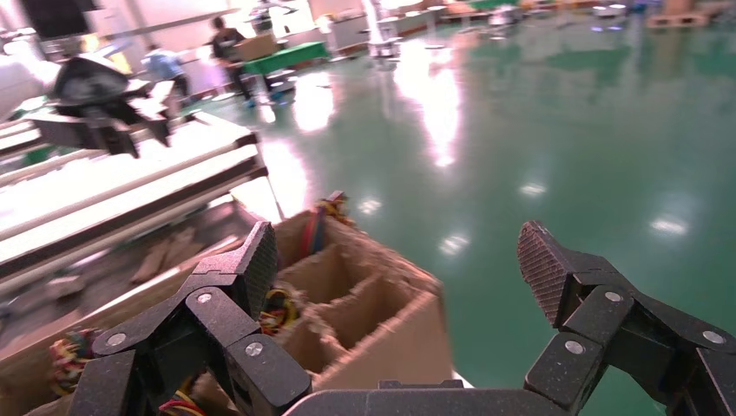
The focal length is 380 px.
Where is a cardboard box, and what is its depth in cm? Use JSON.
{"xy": [259, 47], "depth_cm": 552.4}
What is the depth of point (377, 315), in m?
0.433
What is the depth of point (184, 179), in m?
1.126
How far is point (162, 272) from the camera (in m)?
1.426
